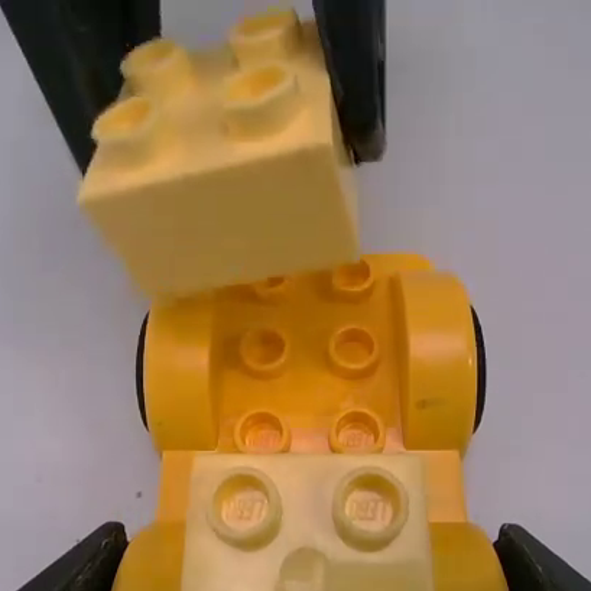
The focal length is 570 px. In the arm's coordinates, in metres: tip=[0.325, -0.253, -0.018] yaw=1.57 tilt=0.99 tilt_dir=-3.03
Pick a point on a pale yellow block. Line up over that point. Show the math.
Pale yellow block: pixel (305, 572)
Spot straight below the gripper: (305, 557)
Gap right in the image: about 0.005 m
Gap up in the image: about -0.007 m
Image right, in the arm's axes = (cos(yaw), sin(yaw)) = (cos(1.57), sin(1.57)) = (0.001, 1.000)
Image up, in the arm's axes = (-sin(yaw), cos(yaw)) = (-1.000, 0.001)
Move = gap right * image right + gap up * image up = 0.005 * (0.001, 1.000) + (-0.007) * (-1.000, 0.001) = (0.007, 0.005) m
New position = tip + move = (0.325, -0.253) + (0.007, 0.005) = (0.332, -0.248) m
Length of the move = sqrt(0.007^2 + 0.005^2) = 0.009 m
Lined up already (within 0.02 m)? 0.009 < 0.02, so yes
